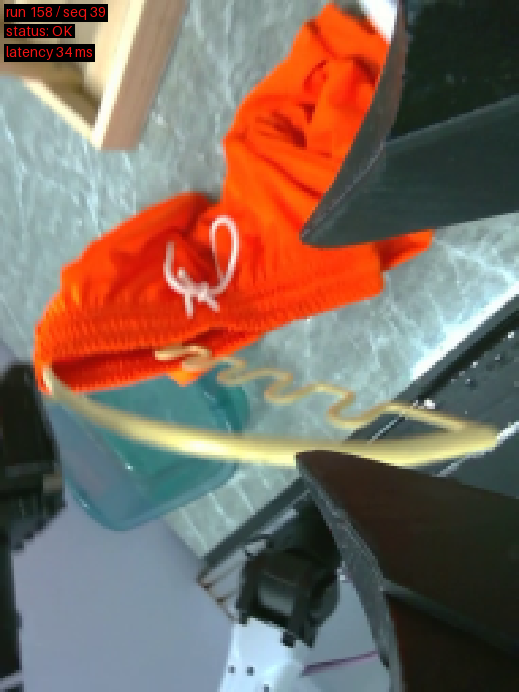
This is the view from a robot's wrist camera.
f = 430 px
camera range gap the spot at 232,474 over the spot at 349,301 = 106 mm
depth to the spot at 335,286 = 343 mm
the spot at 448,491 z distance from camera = 114 mm
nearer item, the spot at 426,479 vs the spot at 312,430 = the spot at 426,479
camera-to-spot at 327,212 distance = 112 mm
